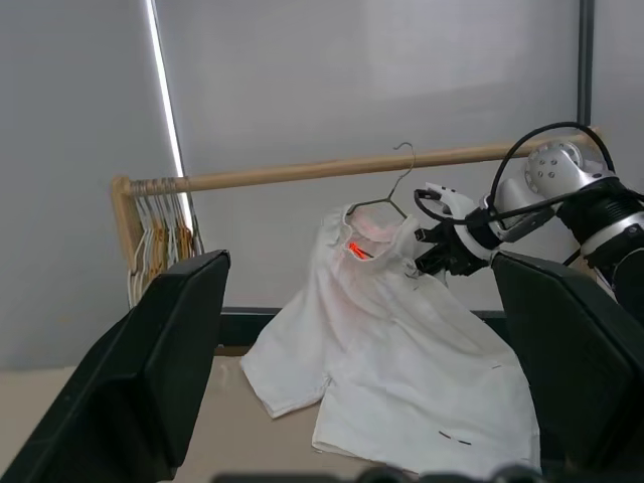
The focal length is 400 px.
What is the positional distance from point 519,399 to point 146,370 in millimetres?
524

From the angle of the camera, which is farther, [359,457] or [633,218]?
[359,457]

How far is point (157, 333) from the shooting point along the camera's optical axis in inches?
2.59

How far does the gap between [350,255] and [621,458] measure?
524 mm

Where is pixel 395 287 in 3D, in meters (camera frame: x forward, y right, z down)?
(0.568, 0.109, 0.064)

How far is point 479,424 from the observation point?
0.464m

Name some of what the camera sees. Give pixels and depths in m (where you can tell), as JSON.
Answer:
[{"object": "hanger", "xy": [388, 197]}, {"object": "wooden rail", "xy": [303, 174], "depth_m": 0.642}]

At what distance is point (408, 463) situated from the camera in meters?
0.427

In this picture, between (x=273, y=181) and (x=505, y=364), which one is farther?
(x=273, y=181)

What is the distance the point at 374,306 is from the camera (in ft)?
1.924

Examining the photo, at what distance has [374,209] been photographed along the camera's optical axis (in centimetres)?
61.6

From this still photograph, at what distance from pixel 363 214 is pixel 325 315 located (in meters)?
0.165

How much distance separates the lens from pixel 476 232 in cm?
43.1

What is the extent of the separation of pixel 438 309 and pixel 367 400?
0.156 meters

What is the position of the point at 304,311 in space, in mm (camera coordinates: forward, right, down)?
(624, -24, 108)

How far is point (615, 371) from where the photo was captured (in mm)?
62

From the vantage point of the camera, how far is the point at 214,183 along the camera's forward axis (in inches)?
25.20
